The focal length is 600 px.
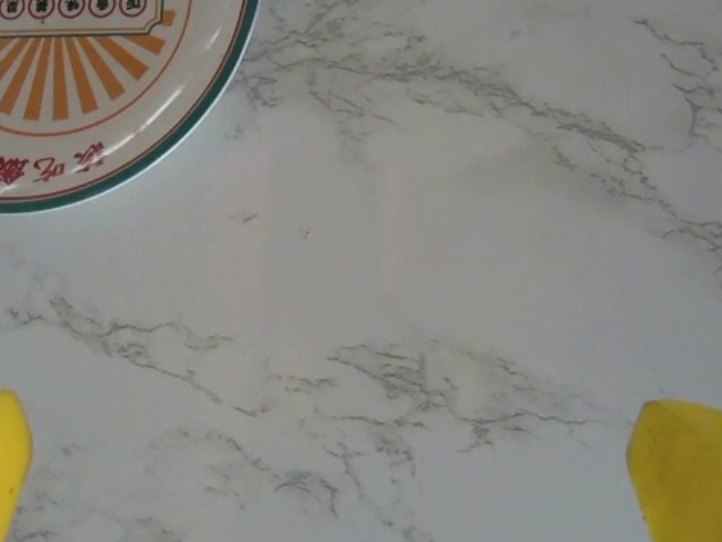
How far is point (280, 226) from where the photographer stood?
244mm

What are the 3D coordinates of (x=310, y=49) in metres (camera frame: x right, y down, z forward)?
(-0.022, -0.095, 0.250)

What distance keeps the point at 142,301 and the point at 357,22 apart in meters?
0.149

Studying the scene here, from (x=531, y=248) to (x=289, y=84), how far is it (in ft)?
0.395

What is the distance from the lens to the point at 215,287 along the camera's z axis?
0.243 meters

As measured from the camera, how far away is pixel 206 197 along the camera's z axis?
9.71 inches

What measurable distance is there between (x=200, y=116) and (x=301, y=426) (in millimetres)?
128

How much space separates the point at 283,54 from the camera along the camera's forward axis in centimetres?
25.0

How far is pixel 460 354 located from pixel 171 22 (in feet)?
0.611

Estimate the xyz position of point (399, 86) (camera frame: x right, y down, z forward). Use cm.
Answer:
(1.6, -7.7, 24.7)

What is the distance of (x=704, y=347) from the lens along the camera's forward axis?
0.770ft

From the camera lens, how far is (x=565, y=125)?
243 millimetres

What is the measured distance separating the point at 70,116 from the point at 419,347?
0.177 m

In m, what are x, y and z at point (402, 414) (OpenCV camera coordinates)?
(0.016, 0.056, 0.237)

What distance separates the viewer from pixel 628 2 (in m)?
0.246

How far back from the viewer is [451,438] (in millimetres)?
236

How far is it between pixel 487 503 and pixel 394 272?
9.4 cm

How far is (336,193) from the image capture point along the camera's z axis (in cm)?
24.5
